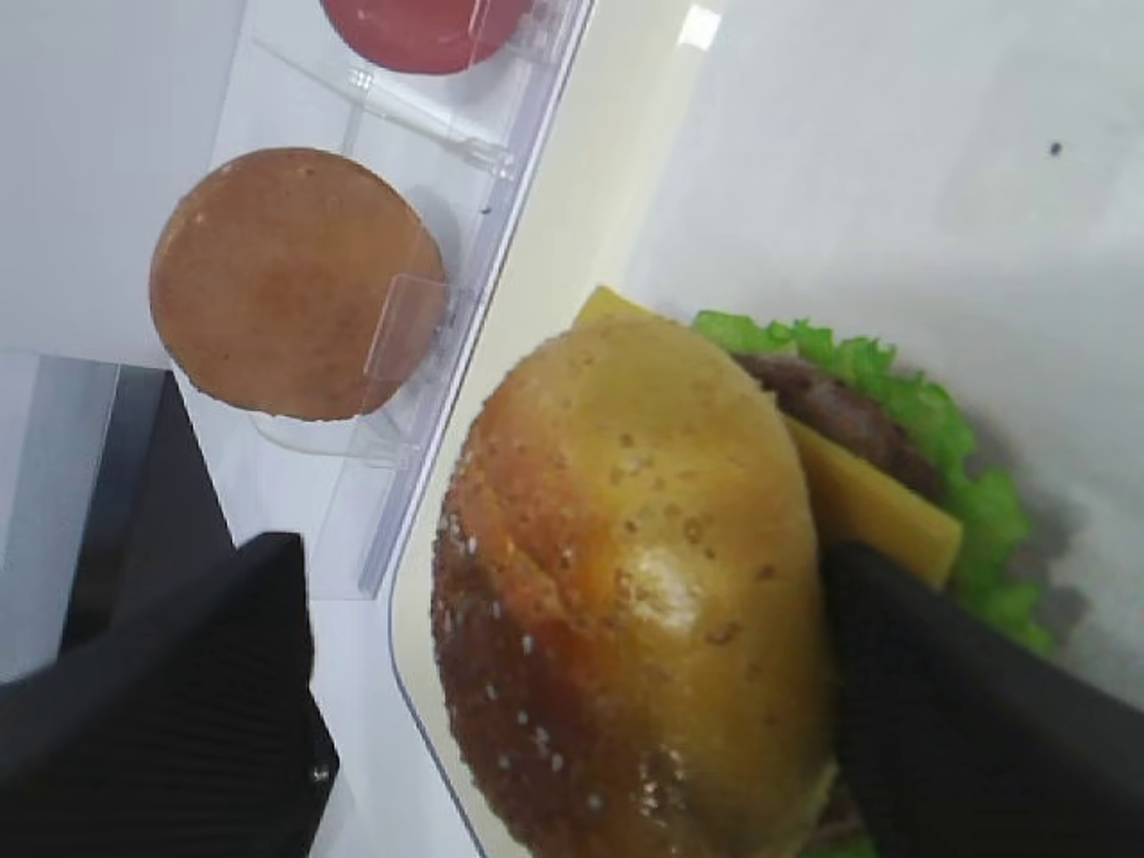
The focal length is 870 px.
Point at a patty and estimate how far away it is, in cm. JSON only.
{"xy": [819, 401], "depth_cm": 13.5}
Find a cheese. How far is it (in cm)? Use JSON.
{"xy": [864, 504], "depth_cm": 12.0}
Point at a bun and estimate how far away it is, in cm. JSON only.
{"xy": [630, 633], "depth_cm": 10.0}
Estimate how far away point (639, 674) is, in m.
0.10
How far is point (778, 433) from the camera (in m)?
0.11
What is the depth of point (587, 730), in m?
0.10
